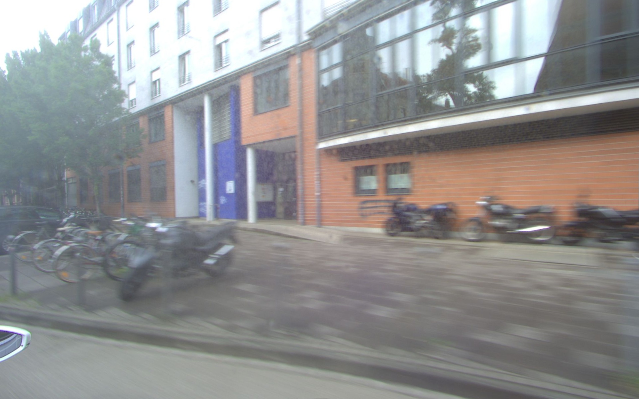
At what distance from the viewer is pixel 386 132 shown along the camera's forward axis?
33.5ft

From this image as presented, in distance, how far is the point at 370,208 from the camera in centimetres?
1160

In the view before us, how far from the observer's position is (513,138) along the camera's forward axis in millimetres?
8800

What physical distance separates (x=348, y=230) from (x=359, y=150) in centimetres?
287

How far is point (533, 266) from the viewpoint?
613cm

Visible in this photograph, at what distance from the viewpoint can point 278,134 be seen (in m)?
14.4

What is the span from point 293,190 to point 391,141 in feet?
31.0

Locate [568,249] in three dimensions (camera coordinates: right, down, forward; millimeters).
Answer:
(5534, 951, 7272)

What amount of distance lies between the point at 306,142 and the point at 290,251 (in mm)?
6133

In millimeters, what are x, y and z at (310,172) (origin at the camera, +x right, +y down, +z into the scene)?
(-393, -1313, 13297)

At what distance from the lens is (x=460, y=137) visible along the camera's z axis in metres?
9.67

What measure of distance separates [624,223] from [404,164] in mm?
5693

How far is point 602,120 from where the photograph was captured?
7661 mm

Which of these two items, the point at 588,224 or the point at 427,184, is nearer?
the point at 588,224

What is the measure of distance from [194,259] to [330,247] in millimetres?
4147

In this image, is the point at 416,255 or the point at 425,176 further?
the point at 425,176

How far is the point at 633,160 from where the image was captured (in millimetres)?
7350

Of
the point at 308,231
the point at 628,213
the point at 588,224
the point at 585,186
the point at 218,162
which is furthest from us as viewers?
the point at 218,162

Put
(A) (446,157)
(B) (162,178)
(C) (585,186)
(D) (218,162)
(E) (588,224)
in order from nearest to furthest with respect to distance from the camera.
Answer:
1. (E) (588,224)
2. (C) (585,186)
3. (A) (446,157)
4. (D) (218,162)
5. (B) (162,178)

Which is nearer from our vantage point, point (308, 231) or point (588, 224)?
point (588, 224)

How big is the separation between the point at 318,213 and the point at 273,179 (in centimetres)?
638

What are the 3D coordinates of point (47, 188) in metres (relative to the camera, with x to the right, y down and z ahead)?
(-27.85, -1.69, 33.44)

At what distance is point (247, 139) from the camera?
15.7m
